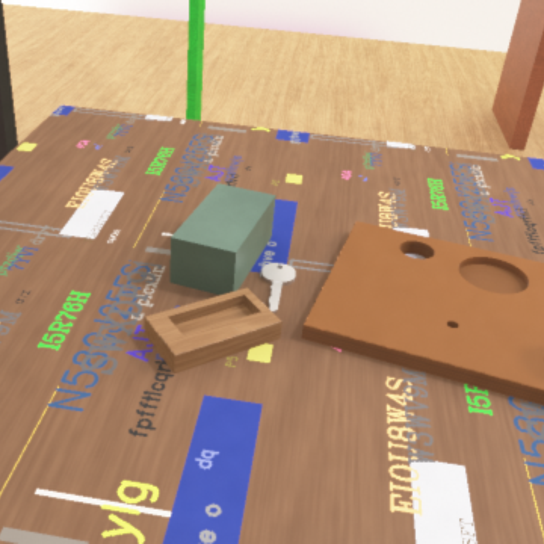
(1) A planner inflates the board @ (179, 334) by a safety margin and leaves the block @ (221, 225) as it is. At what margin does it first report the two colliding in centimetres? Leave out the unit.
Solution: 1
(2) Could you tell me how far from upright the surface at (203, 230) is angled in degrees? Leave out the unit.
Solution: 90
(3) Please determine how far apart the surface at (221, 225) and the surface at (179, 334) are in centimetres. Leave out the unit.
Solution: 9
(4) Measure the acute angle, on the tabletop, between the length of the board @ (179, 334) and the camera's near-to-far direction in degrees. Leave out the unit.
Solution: 53
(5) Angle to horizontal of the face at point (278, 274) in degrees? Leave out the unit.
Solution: 1
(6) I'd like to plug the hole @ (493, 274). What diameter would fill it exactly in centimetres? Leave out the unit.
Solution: 4
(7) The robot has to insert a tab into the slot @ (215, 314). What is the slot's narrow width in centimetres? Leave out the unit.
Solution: 2
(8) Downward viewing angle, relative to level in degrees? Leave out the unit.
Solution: 32
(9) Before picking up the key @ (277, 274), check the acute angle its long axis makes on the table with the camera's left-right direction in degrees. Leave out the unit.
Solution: 84
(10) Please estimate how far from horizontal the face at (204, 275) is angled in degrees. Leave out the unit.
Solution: 90
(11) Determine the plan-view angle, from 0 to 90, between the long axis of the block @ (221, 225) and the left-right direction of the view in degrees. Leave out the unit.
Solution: 73
